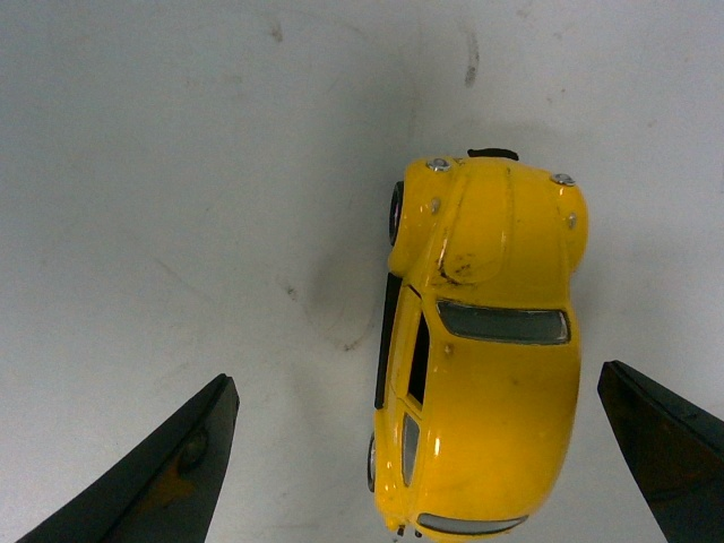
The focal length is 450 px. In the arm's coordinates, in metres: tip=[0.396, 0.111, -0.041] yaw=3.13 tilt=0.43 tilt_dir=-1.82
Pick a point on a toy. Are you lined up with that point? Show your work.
Toy: at (476, 396)
Where the gripper would land: (397, 378)
Offset right in the image ≈ 0.012 m
Offset up in the image ≈ 0.001 m
Image right, in the arm's axes = (cos(yaw), sin(yaw)) = (cos(3.13), sin(3.13)) = (-1.000, 0.012)
Image up, in the arm's axes = (-sin(yaw), cos(yaw)) = (-0.012, -1.000)
Move = offset right * image right + offset up * image up = 0.012 * (-1.000, 0.012) + 0.001 * (-0.012, -1.000) = (-0.012, -0.001) m
Target = tip + move = (0.396, 0.111) + (-0.012, -0.001) = (0.384, 0.110) m
Length of the move = sqrt((-0.012)^2 + (-0.001)^2) = 0.012 m
Lined up (within 0.02 m)? 0.012 < 0.02, so yes
